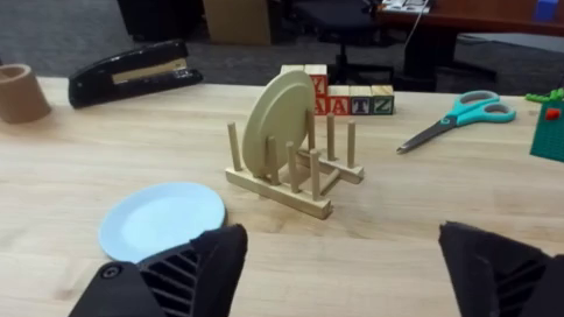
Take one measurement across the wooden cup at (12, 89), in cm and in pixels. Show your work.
Real span ≈ 7.8 cm
Opposite edges: (1, 67), (28, 121)
Apparent span = √((28 − 1)² + (121 − 67)²) = 60 px
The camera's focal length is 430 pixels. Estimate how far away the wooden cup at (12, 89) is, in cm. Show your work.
Distance = focal length × real span ÷ apparent span = 430 × 7.8 ÷ 60 = 55.9 cm
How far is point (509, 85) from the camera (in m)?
2.384
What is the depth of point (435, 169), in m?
0.485
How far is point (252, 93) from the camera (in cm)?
62.8
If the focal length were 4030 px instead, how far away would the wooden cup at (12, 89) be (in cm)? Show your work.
Distance = focal length × real span ÷ apparent span = 4030 × 7.8 ÷ 60 = 523.9 cm
